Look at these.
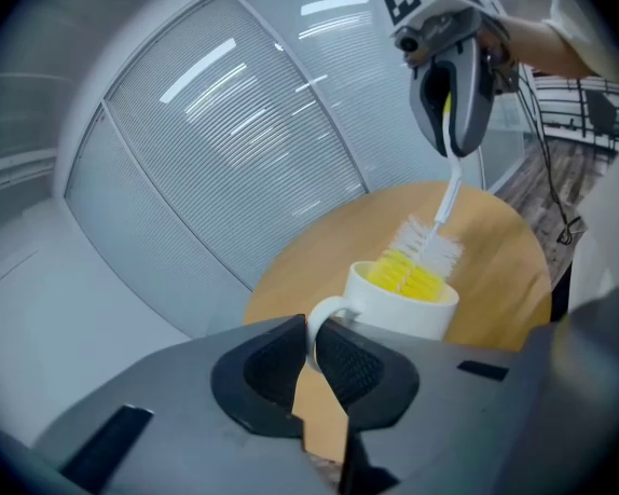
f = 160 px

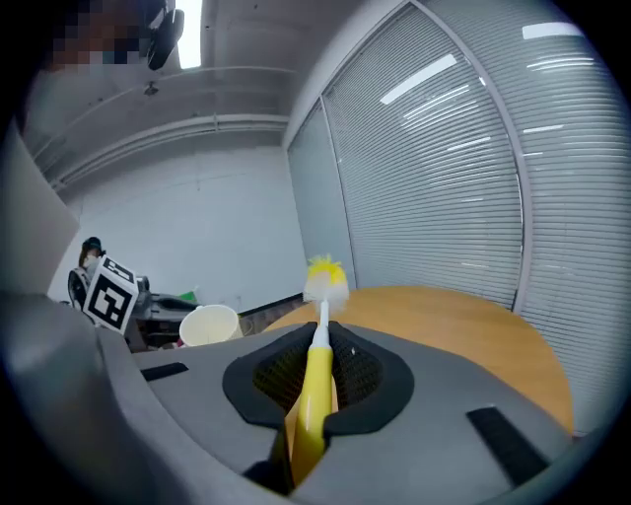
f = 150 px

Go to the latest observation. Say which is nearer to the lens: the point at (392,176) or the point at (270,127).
The point at (392,176)

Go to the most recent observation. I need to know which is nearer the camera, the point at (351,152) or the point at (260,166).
The point at (351,152)

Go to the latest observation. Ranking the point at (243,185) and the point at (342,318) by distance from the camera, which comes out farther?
The point at (243,185)

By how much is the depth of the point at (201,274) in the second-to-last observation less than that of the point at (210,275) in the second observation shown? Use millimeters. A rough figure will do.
746 mm

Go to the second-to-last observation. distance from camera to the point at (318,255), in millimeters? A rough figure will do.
About 648 mm

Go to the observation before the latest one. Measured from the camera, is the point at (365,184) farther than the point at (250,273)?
No

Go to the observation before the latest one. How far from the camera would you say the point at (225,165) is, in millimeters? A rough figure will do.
About 752 mm

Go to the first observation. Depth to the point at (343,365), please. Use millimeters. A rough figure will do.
About 78 mm

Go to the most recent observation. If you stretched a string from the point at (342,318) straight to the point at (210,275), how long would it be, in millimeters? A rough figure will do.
About 2042 mm

